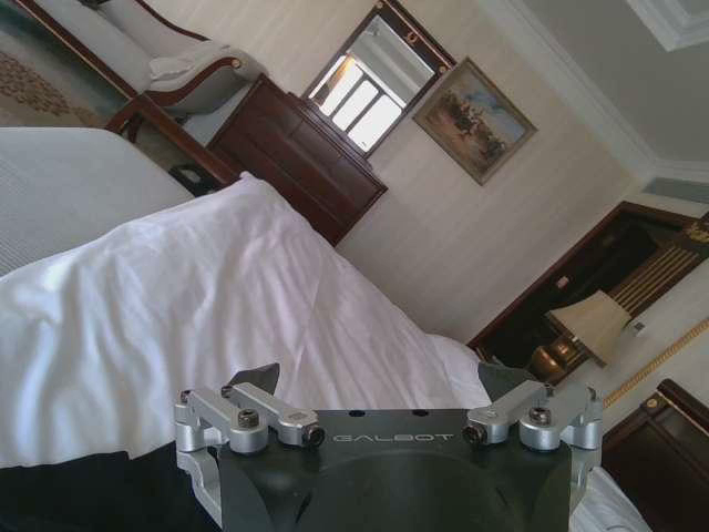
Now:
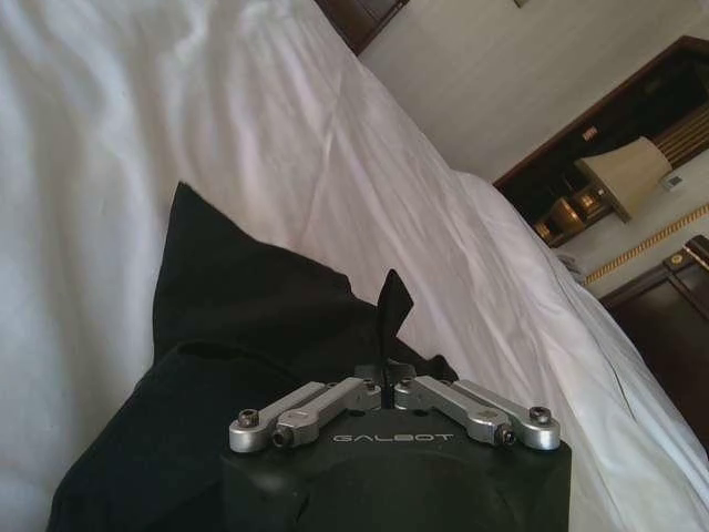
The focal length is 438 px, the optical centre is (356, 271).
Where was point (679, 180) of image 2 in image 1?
[642, 325]
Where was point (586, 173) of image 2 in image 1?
[556, 324]
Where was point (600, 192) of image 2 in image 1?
[574, 340]
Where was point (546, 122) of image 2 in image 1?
[521, 274]
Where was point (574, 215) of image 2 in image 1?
[553, 363]
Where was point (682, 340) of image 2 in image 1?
[675, 489]
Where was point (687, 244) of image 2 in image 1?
[658, 387]
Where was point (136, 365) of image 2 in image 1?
out of view
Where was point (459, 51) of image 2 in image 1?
[435, 221]
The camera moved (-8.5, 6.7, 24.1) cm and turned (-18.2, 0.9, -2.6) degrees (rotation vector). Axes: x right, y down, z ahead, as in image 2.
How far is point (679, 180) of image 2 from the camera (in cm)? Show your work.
In image 1: (642, 325)
Lens distortion: small
Corrected for the turn = (642, 325) rotated by (18.2, -0.9, 2.6) degrees = (635, 198)
Parallax in x = 635 - 679 = -44 px
Pixels from centre = 635 - 356 = 279 px
Depth = (focal length × move right - pixels from centre × move ahead) / parallax = (438 × (-8.5) - 279 × 24.1) / (-44) = (-3723 - 6723.9) / (-44) = -10446.9 / (-44) = 237.4 cm
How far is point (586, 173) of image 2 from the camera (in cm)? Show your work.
In image 1: (556, 324)
Lens distortion: small
Corrected for the turn = (556, 324) rotated by (18.2, -0.9, 2.6) degrees = (550, 193)
Parallax in x = 550 - 586 = -36 px
Pixels from centre = 550 - 356 = 194 px
Depth = (focal length × move right - pixels from centre × move ahead) / parallax = (438 × (-8.5) - 194 × 24.1) / (-36) = (-3723 - 4675.4) / (-36) = -8398.4 / (-36) = 233.3 cm
